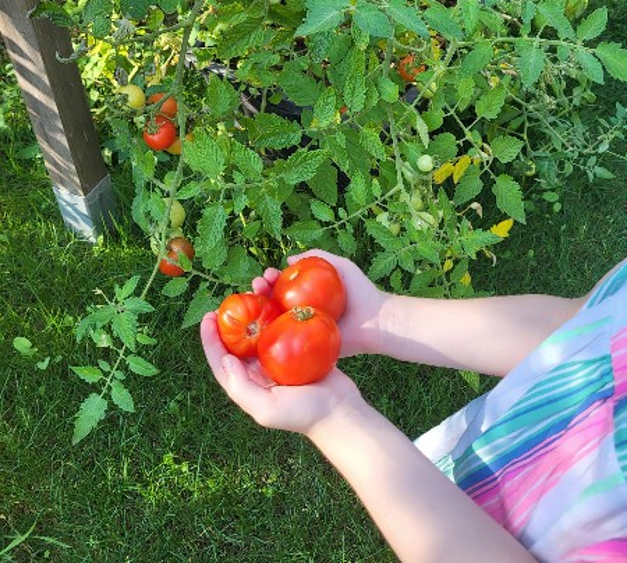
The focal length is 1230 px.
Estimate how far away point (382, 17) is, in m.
1.07
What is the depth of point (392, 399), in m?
1.58
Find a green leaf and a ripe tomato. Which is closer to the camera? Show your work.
Green leaf: pixel (355, 81), depth ≈ 122.4 cm
Ripe tomato: pixel (300, 346), depth ≈ 110.9 cm
Compare the depths: 110.9 < 122.4
Answer: ripe tomato
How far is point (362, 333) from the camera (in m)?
1.23
